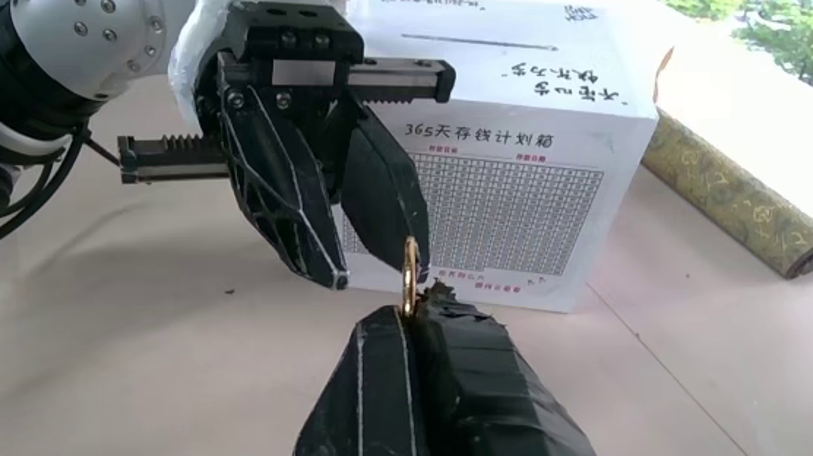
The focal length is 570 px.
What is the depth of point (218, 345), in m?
0.36
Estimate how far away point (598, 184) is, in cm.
34.7
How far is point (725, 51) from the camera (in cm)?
60.5
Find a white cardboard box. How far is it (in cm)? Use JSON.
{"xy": [527, 161], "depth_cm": 34.6}
